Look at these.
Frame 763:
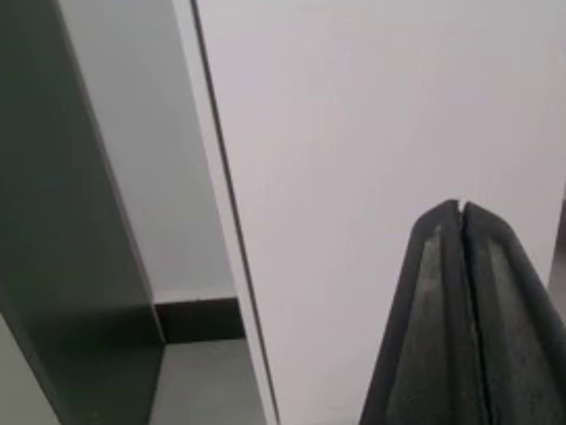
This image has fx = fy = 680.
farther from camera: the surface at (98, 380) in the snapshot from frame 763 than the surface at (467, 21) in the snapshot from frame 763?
yep
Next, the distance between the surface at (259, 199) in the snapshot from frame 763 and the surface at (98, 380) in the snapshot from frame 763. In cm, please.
31.8 centimeters
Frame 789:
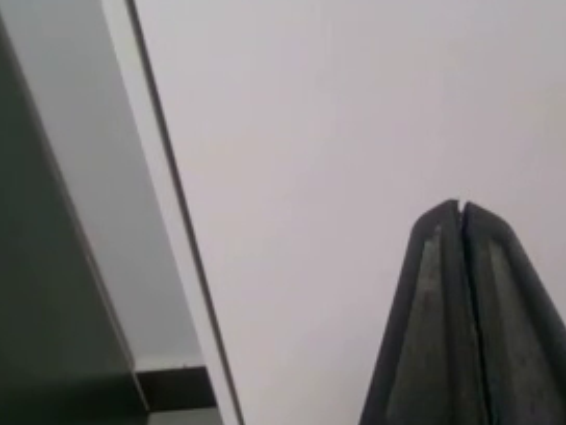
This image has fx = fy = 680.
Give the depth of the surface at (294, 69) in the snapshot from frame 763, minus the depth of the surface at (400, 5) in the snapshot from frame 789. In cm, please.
14.2 centimeters
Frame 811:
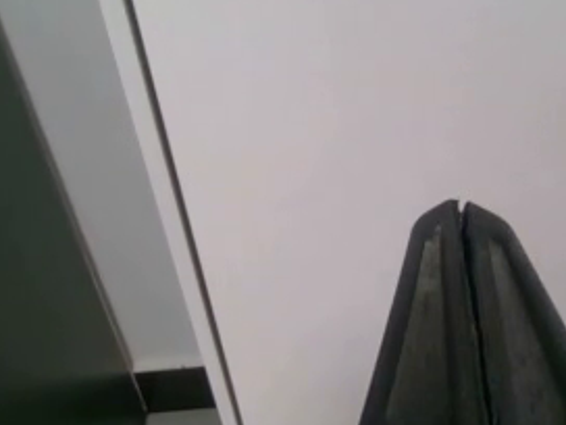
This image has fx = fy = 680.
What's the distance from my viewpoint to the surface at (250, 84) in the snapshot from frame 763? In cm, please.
42.3 centimeters
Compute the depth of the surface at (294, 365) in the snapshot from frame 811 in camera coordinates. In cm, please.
40.7 centimeters
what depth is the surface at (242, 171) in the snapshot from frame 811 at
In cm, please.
32.5 centimeters
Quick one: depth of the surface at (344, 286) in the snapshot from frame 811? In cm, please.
36.8 centimeters
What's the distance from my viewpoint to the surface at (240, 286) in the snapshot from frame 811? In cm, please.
36.9 centimeters
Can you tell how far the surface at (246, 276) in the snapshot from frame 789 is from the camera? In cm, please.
36.5 centimeters
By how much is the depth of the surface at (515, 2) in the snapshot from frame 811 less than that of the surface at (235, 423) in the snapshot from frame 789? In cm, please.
16.8 centimeters
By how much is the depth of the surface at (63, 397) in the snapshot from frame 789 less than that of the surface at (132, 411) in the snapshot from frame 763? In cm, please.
15.9 centimeters
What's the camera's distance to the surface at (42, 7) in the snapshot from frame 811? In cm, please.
56.5 centimeters
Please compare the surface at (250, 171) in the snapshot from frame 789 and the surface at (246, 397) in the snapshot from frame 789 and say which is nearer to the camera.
the surface at (250, 171) in the snapshot from frame 789
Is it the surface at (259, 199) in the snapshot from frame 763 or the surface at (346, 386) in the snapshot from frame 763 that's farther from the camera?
the surface at (346, 386) in the snapshot from frame 763
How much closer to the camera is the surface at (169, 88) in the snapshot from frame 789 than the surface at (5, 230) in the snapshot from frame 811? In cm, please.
25.0 centimeters
